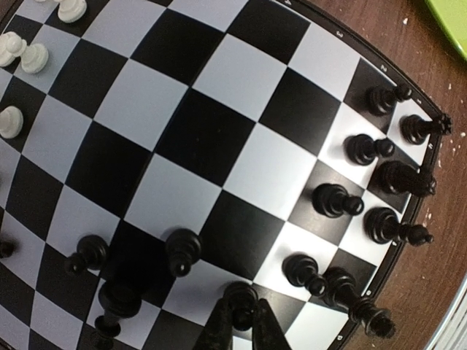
Query: Within 40 mm, is the end effector aimed at the board near column 200, row 116?
a. No
b. Yes
Result: a. No
Query: Within 19 mm, is the end effector aimed at the black pawn near column 182, row 243?
a. No
b. Yes
Result: a. No
Query: Give the along-axis distance from the fingertip plane to the board near column 200, row 116.
a. 20 mm
b. 134 mm
c. 71 mm
d. 38 mm
Result: d. 38 mm
Query: Find the depth of the black pawn near column 182, row 243.
a. 178 mm
b. 92 mm
Result: b. 92 mm
